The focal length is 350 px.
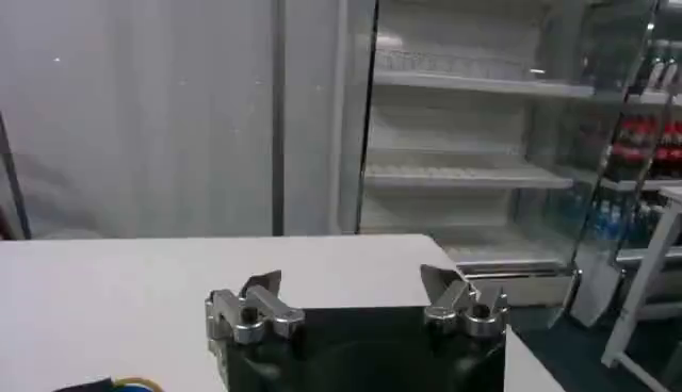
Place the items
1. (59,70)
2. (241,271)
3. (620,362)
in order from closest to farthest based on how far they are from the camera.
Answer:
(241,271), (620,362), (59,70)

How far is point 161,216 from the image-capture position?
72.98 inches

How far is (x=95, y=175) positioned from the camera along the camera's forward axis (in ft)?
5.677

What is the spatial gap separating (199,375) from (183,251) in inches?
10.86

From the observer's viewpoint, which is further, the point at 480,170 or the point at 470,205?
the point at 470,205

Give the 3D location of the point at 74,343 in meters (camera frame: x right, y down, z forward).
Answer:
(-0.307, 0.159, 0.395)

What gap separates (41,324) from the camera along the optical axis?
419 millimetres

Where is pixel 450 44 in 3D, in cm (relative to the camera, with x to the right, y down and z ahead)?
(47.4, -71.4, 158.5)

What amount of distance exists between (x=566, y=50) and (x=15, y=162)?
261.9 cm

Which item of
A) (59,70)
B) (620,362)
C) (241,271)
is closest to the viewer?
(241,271)

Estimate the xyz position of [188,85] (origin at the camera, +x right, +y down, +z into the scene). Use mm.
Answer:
(-750, -557, 1673)

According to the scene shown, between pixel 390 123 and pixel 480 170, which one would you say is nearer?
pixel 480 170

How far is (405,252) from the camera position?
0.647 meters

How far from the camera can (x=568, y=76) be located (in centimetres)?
155.9

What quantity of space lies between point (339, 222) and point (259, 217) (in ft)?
1.868

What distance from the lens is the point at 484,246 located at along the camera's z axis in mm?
1614

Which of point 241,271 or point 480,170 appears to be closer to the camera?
point 241,271

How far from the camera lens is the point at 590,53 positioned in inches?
55.86

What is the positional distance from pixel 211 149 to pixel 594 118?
1.713 meters

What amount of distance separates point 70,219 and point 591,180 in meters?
2.414

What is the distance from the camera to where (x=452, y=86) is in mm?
1237

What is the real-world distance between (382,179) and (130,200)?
4.410 feet

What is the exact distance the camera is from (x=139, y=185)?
1.782 m
